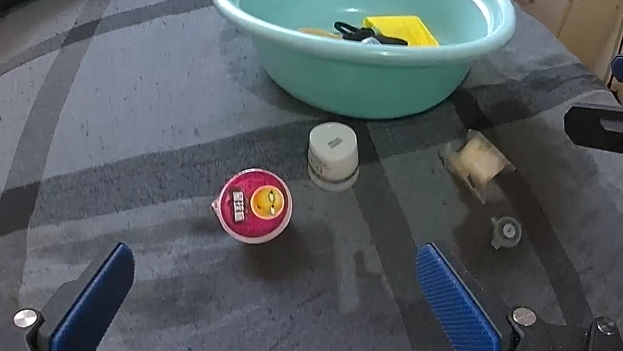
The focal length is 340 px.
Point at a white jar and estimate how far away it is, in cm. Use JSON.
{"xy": [333, 155], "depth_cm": 21.6}
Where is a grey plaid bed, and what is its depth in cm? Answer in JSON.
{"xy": [56, 151], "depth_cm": 28.1}
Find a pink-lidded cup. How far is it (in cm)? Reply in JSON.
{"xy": [256, 205], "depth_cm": 20.7}
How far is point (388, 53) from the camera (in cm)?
17.9
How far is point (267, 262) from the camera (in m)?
0.203
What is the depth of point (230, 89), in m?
0.309
